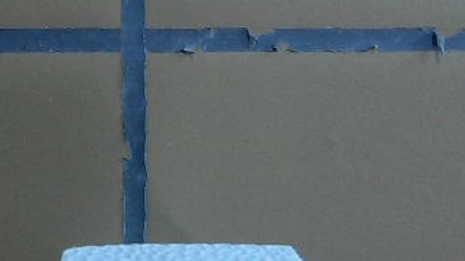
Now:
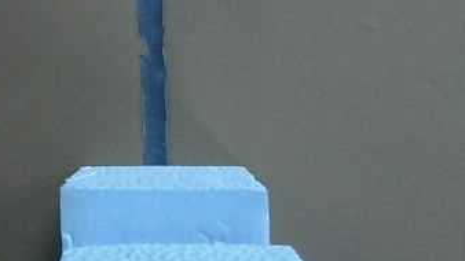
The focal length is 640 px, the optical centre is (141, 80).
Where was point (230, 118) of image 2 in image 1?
[204, 220]
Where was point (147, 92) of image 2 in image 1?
[128, 193]
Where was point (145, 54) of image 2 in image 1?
[128, 157]
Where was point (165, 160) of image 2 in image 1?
hidden
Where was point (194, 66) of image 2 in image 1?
[172, 170]
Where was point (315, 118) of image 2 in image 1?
[281, 223]
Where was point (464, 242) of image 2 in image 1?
out of view
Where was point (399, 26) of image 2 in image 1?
[356, 141]
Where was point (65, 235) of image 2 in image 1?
out of view
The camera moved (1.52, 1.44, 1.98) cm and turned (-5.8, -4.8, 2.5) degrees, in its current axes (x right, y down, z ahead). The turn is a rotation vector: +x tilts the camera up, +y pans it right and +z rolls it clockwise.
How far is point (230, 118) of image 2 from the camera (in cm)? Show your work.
Same point in image 1: (204, 220)
Lens distortion: small
Without the rotation = (204, 220) rotated by (5.8, 4.8, -2.5) degrees = (262, 151)
Disparity in y = 151 - 118 = 33 px
Pixels from centre = 151 - 80 = 71 px
Depth = (focal length · move down - pixels from centre · move ahead) / disparity = (640 · 1.44 - 71 · 1.98) / 33 = (921.6 - 140.58) / 33 = 781.02 / 33 = 23.7 cm
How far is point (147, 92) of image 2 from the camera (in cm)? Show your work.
Same point in image 1: (128, 193)
Lens distortion: small
Without the rotation = (128, 193) rotated by (5.8, 4.8, -2.5) degrees = (185, 127)
Disparity in x = 185 - 147 = 38 px
Pixels from centre = 185 - 141 = 44 px
Depth = (focal length · move right - pixels from centre · move ahead) / disparity = (640 · 1.52 - 44 · 1.98) / 38 = (972.8 - 87.12) / 38 = 885.68 / 38 = 23.3 cm
